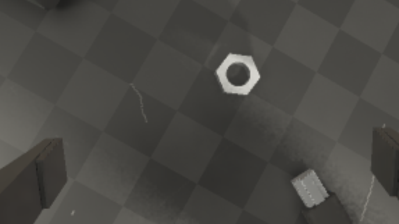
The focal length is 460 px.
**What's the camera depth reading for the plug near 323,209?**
The plug near 323,209 has a depth from the camera of 22.5 cm.

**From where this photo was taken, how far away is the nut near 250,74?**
The camera is separated from the nut near 250,74 by 22.7 cm.

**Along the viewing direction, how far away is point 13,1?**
The estimated depth of point 13,1 from the camera is 23.1 cm.

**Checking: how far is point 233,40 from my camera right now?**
In this image, the depth of point 233,40 is roughly 23.7 cm.

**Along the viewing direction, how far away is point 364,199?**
The camera sees point 364,199 at a depth of 24.0 cm.

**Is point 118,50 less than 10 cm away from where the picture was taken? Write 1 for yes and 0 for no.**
0

